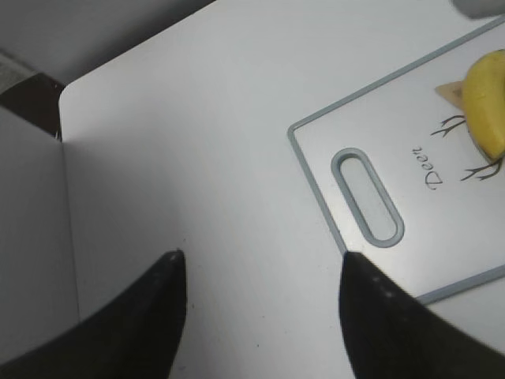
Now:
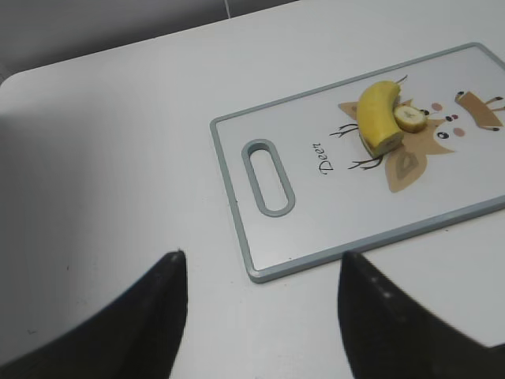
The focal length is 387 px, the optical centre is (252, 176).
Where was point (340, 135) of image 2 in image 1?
[444, 133]
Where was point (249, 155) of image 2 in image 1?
[339, 167]
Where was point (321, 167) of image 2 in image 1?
[428, 181]
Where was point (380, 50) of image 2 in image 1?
out of view
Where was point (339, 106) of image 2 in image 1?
[436, 90]
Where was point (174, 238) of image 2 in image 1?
[284, 276]
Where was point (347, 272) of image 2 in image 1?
on the gripper
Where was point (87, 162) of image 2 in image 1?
[174, 192]
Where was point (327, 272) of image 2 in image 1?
[451, 307]
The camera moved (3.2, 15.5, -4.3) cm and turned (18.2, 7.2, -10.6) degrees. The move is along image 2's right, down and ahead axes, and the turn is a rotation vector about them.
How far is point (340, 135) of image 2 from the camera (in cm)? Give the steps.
Match in image 1: (444, 133)
Lens distortion: small
With the camera's turn undone = (444, 133) rotated by (-18.2, -7.2, 10.6) degrees = (384, 287)
Shift in y = 287 − 135 = 152 px
Pixels from centre = 287 − 176 = 111 px
Depth = (focal length × move down − pixels from centre × move ahead) / shift = (387 × 15.5 − 111 × (-4.3)) / 152 = (5998.5 − (-477.3)) / 152 = 6475.8 / 152 = 42.6 cm
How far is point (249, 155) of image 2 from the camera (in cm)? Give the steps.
Match in image 1: (339, 167)
Lens distortion: small
With the camera's turn undone = (339, 167) rotated by (-18.2, -7.2, 10.6) degrees = (280, 304)
Shift in y = 304 − 155 = 149 px
Pixels from centre = 304 − 176 = 128 px
Depth = (focal length × move down − pixels from centre × move ahead) / shift = (387 × 15.5 − 128 × (-4.3)) / 149 = (5998.5 − (-550.4)) / 149 = 6548.9 / 149 = 44.0 cm
